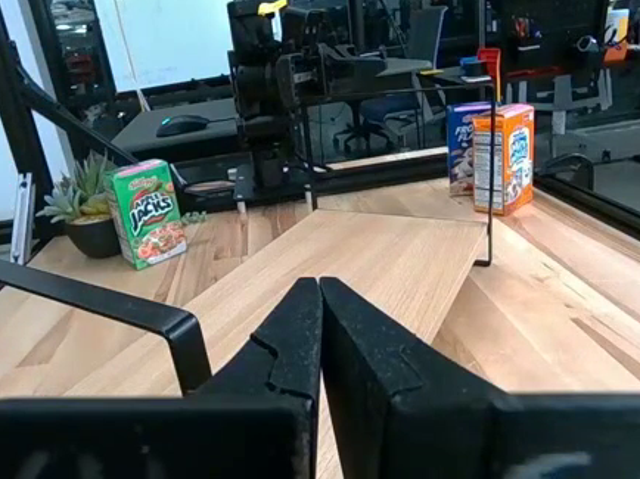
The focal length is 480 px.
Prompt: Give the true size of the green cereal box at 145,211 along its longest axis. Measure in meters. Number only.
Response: 0.127

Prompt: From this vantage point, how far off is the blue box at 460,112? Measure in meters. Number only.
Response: 0.640

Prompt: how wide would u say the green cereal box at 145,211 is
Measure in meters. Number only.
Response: 0.079

